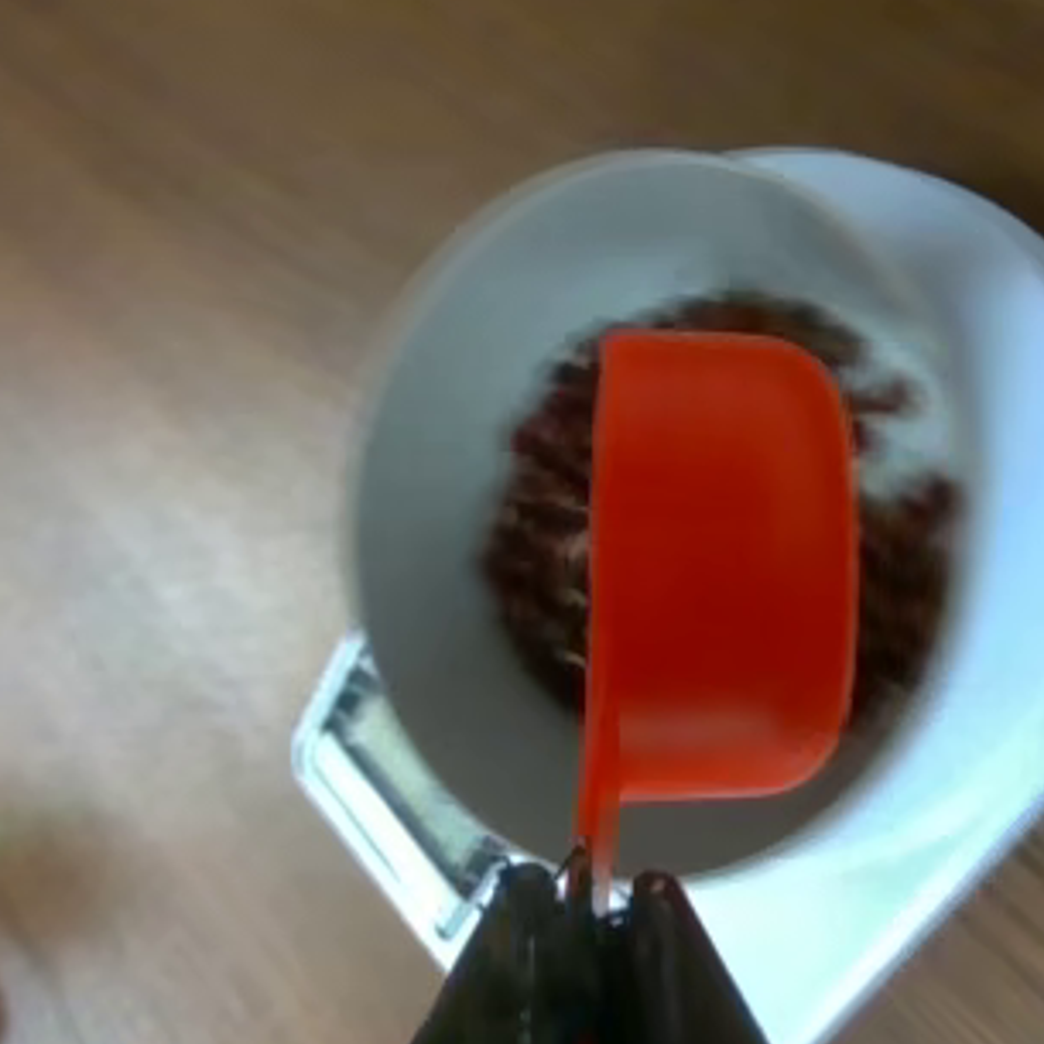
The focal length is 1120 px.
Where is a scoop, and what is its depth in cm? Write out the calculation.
Location: (723, 470)
Opposite edges: (713, 797), (733, 335)
Size in pixels = sqrt((733 - 713)^2 + (797 - 335)^2) = 462 px
True size: about 4.7 cm
Depth = focal length * true size / size in pixels = 1120 * 4.7 / 462 = 11.4 cm
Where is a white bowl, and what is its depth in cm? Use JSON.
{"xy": [631, 231], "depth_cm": 20.2}
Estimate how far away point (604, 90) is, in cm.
29.3
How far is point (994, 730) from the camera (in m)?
0.197
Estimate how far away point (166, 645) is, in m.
0.374
